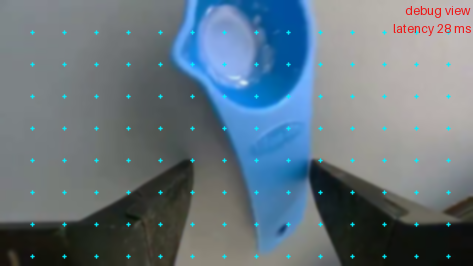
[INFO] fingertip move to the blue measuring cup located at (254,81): 0 cm left, 4 cm up, 1 cm forward
